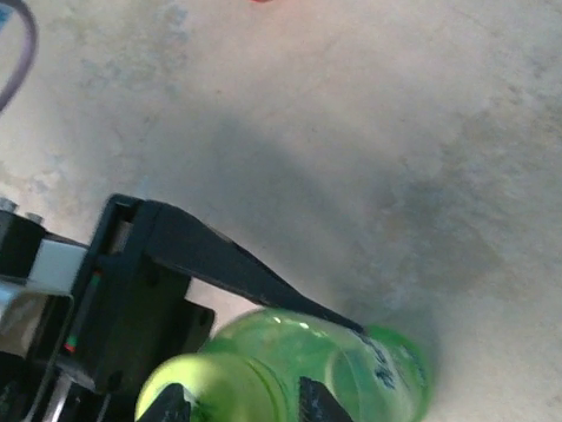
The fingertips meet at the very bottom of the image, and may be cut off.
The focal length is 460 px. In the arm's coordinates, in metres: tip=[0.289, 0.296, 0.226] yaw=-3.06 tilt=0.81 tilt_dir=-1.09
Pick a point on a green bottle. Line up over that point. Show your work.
Green bottle: pixel (239, 382)
Spot straight below the gripper: (245, 406)
Gap right in the image ≈ -0.001 m
Gap up in the image ≈ 0.005 m
Image right, in the arm's axes = (cos(yaw), sin(yaw)) = (cos(-3.06), sin(-3.06)) = (-0.997, -0.082)
Image up, in the arm's axes = (-sin(yaw), cos(yaw)) = (0.082, -0.997)
Move = gap right × image right + gap up × image up = -0.001 × (-0.997, -0.082) + 0.005 × (0.082, -0.997) = (0.001, -0.005) m
Goal = tip + move = (0.289, 0.296) + (0.001, -0.005) = (0.290, 0.291) m
Length of the move = √(0.001² + (-0.005)²) = 0.005 m
Lined up before the move (within 0.02 m)? 0.005 < 0.02, so yes
